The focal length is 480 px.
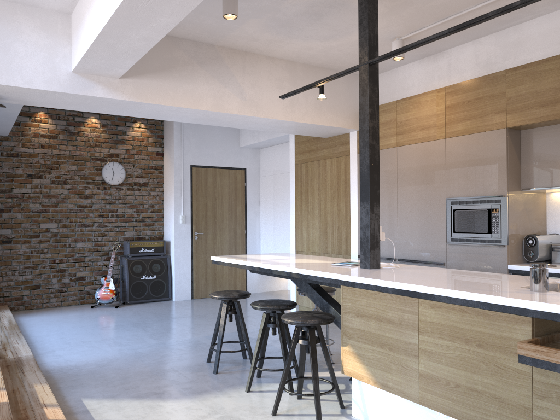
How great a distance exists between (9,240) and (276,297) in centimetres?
398

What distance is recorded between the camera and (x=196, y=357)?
4.43 m

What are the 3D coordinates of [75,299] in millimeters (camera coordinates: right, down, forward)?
(-3022, 1217, 7156)

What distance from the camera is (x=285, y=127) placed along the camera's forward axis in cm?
524

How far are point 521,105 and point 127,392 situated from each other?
12.3 feet

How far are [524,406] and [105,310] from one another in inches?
232

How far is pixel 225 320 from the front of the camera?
4053 millimetres

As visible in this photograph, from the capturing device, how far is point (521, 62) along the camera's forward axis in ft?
13.2

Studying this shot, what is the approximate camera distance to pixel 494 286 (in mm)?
2448

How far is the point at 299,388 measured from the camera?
3346 mm

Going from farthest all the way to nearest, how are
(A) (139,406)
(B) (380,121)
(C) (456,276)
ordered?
(B) (380,121) → (A) (139,406) → (C) (456,276)

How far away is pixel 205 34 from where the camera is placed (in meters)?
4.22

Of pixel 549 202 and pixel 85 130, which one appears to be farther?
pixel 85 130

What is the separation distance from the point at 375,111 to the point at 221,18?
151cm

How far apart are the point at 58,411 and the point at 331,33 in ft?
11.6

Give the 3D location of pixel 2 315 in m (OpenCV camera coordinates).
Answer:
(-3.41, 1.20, 5.96)

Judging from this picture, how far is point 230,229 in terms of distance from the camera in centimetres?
803

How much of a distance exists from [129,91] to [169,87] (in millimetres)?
359

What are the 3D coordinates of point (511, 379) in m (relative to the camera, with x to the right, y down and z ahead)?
(1.00, 0.70, 2.09)

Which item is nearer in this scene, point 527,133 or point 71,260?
point 527,133

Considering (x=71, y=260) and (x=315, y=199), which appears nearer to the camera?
(x=315, y=199)

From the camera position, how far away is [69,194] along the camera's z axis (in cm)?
713

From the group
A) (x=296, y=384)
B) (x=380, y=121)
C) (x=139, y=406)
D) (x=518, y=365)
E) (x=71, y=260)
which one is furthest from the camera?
(x=71, y=260)
